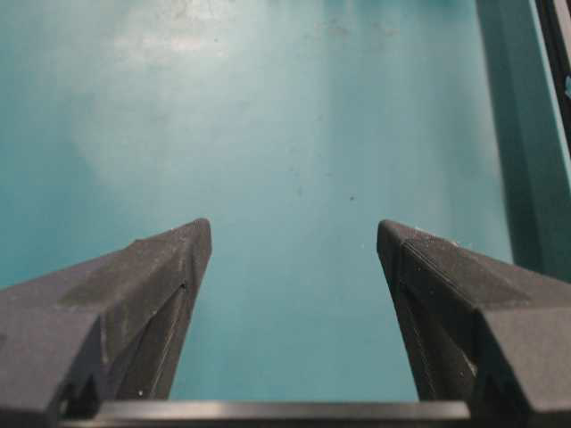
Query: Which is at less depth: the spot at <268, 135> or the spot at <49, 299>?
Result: the spot at <49, 299>
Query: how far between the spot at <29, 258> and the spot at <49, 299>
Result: approximately 7.1 in
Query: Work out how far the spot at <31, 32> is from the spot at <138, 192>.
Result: approximately 5.5 in
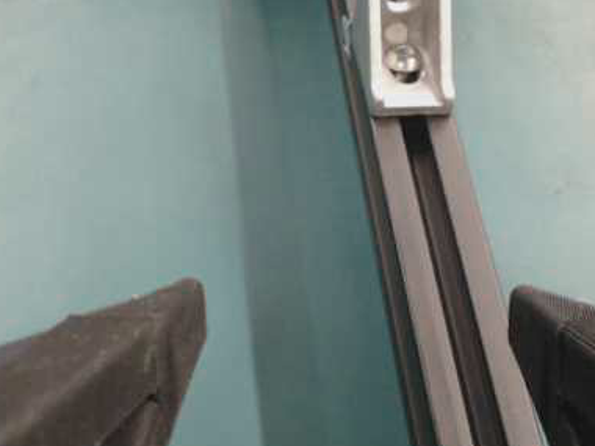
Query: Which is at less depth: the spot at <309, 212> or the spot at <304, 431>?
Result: the spot at <304, 431>
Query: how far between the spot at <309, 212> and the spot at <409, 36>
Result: approximately 1.9 in
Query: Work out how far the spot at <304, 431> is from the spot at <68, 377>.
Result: approximately 3.9 in
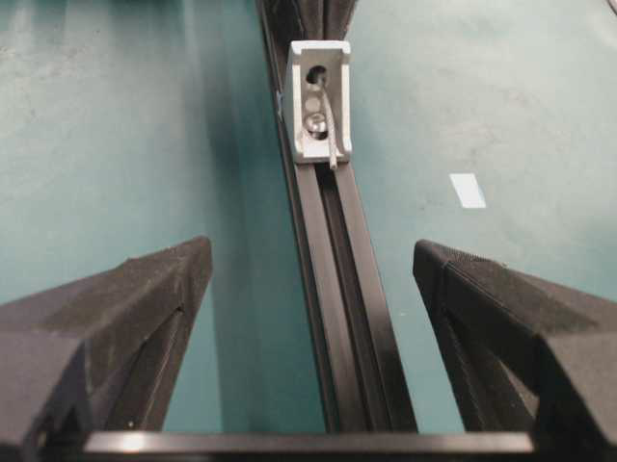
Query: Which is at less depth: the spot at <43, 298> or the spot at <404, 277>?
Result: the spot at <43, 298>
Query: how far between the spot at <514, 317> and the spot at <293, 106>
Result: approximately 4.5 in
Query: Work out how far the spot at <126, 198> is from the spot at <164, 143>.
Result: approximately 1.2 in
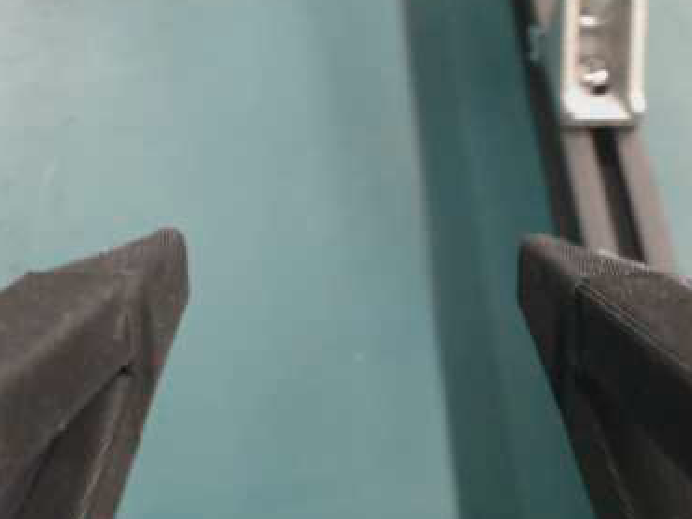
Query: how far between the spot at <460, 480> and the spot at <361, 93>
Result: approximately 4.5 in
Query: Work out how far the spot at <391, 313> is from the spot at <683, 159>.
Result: approximately 3.9 in
